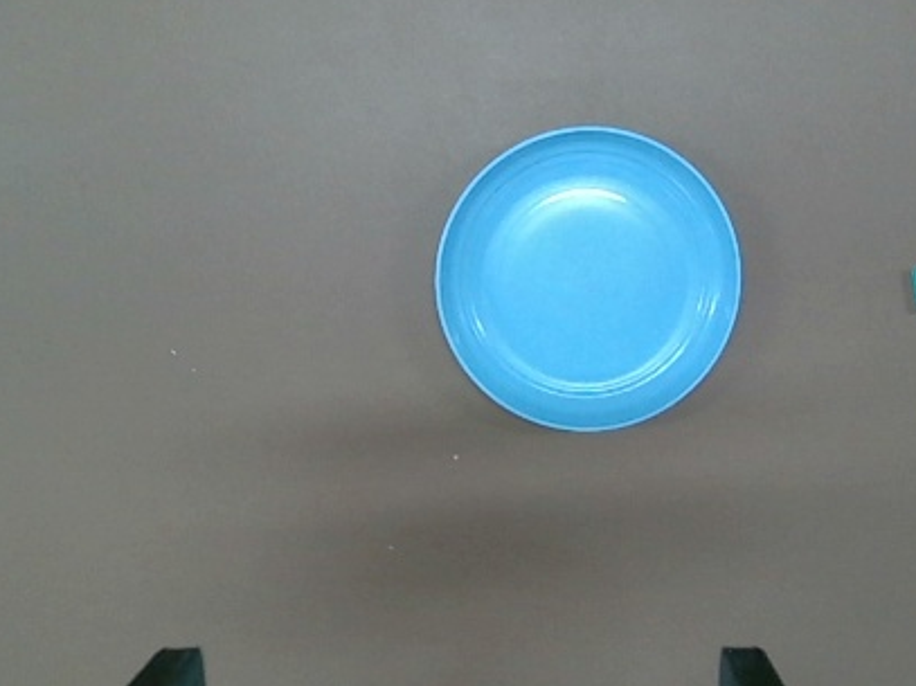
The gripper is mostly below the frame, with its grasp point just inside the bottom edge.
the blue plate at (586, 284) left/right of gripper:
right
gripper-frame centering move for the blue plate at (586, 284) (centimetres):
5 to the right / 6 up
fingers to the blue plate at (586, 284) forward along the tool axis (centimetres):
42
